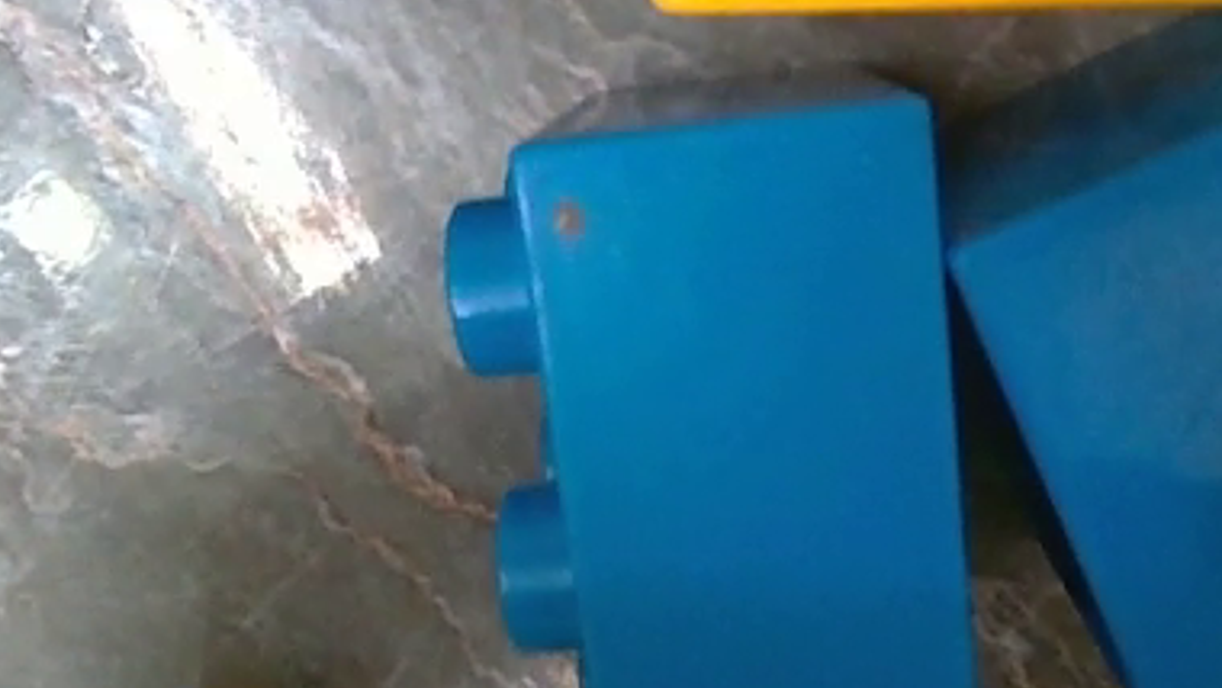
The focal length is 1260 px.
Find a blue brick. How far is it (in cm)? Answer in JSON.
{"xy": [712, 268], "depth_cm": 5.8}
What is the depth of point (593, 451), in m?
0.060
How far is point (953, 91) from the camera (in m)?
0.086
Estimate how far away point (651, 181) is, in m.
0.056
